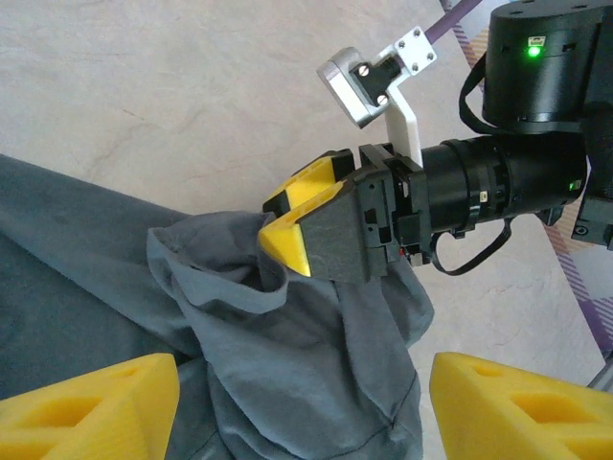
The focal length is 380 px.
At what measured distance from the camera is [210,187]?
331 millimetres

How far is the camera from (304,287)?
0.275m

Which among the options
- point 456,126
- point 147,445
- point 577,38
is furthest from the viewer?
point 456,126

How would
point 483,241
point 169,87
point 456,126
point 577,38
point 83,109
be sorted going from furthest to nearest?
point 456,126, point 483,241, point 169,87, point 83,109, point 577,38

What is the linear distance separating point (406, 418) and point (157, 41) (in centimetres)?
38.6

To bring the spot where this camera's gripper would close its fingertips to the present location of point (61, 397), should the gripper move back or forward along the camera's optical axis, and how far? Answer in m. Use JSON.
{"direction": "back", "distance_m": 0.023}

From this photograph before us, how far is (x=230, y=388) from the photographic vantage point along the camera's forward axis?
0.728 ft

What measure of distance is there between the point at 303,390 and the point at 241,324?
5.7 centimetres

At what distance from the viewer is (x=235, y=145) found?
14.10 inches

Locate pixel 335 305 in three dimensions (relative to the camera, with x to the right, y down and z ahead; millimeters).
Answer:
(26, 55, 280)

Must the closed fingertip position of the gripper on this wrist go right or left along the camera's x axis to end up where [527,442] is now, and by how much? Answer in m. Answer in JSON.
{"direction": "right", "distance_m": 0.034}

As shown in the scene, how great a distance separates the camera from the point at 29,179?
0.257 m

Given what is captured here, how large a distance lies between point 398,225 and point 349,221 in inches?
1.08

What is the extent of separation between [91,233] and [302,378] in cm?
17.7

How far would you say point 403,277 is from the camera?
1.117ft

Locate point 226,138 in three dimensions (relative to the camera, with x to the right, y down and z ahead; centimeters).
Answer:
(-7.0, -8.8, 35.5)

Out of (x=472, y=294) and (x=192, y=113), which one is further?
(x=472, y=294)

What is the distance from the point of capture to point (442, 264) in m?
0.454

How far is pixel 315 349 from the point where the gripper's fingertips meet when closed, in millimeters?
172

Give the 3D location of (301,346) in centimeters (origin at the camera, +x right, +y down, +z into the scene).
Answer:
(0.0, 7.8, 25.5)

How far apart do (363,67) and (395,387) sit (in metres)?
0.220

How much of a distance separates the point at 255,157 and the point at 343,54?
7.08 inches

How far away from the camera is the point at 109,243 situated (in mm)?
268

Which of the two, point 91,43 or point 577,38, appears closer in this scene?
point 577,38

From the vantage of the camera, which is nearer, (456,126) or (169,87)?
(169,87)

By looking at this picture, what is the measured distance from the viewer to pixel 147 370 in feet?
0.259

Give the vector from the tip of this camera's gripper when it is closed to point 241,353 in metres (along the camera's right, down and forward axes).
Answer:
(-0.036, 0.037, 0.130)
